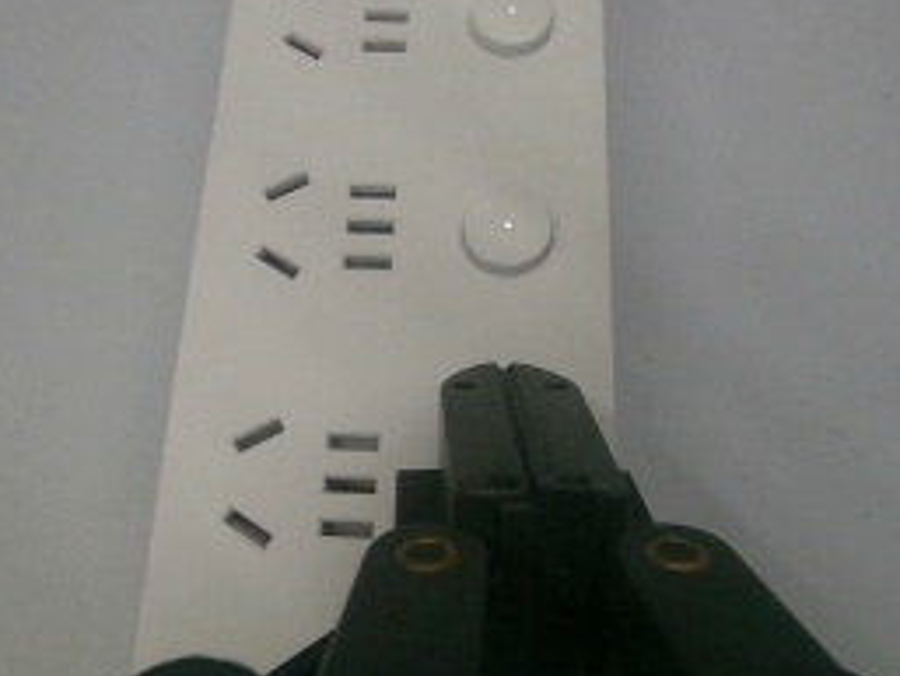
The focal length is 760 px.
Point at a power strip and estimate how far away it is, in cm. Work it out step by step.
Pixel: (400, 253)
Edge pixels: (192, 287), (611, 348)
Size in pixels = √((611 − 192)² + (348 − 287)²) = 423 px
True size ≈ 5.8 cm
Distance = focal length × true size / size in pixels = 760 × 5.8 / 423 = 10.4 cm
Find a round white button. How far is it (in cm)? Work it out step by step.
Pixel: (509, 8)
Edge pixels: (471, 17), (551, 17)
Size in pixels = 551 − 471 = 80 px
True size ≈ 1.4 cm
Distance = focal length × true size / size in pixels = 760 × 1.4 / 80 = 13.3 cm
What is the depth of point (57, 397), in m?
0.14
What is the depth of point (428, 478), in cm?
8.9
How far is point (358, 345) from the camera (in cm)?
9.2
